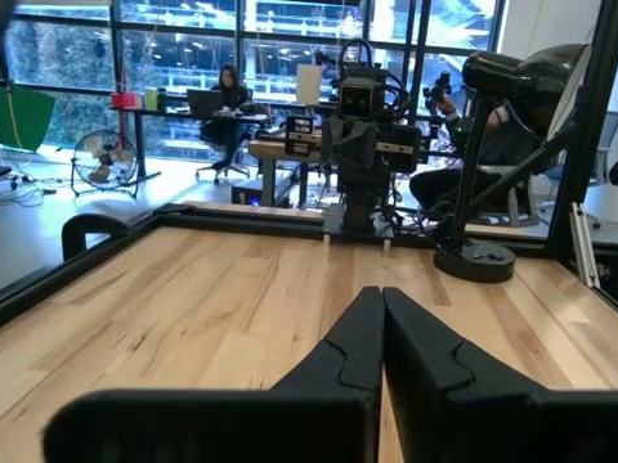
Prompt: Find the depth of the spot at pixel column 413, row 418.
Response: 0.07 metres.

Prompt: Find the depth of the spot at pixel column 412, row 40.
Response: 3.94 metres.

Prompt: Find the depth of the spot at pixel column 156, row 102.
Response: 3.77 metres.

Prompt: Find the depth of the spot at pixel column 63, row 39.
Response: 4.33 metres.

